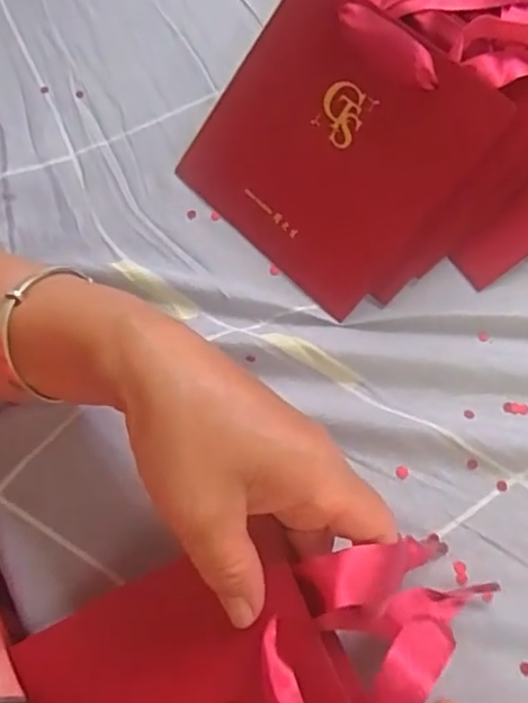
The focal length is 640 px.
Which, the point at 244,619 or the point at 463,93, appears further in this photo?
the point at 463,93

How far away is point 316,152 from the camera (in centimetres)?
34.1

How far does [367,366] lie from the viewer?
0.342 meters

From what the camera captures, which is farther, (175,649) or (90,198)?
(90,198)

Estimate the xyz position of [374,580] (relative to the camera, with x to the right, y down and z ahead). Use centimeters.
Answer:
(4.1, 8.4, 23.9)

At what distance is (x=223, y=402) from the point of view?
0.761 feet

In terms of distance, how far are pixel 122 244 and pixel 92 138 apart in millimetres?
80

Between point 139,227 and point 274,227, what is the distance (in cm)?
7.9

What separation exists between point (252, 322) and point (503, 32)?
0.638 feet

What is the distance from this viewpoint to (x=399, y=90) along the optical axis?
1.022 feet

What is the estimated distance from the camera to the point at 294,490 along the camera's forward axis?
0.755ft

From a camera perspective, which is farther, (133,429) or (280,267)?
(280,267)

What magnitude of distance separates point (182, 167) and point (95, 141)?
60 mm

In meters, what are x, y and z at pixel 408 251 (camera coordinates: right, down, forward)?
(0.076, -0.053, 0.336)

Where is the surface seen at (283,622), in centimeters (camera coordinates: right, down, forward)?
(0.7, 10.2, 24.8)

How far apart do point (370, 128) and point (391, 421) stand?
150mm

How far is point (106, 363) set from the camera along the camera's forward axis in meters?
0.241

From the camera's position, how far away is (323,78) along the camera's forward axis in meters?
0.329

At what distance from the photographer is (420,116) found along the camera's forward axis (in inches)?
12.26

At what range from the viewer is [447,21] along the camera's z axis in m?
0.324

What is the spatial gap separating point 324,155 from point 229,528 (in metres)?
0.204

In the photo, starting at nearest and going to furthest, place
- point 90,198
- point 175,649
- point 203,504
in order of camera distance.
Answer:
1. point 203,504
2. point 175,649
3. point 90,198

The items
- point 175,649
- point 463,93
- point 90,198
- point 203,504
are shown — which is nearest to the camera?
point 203,504
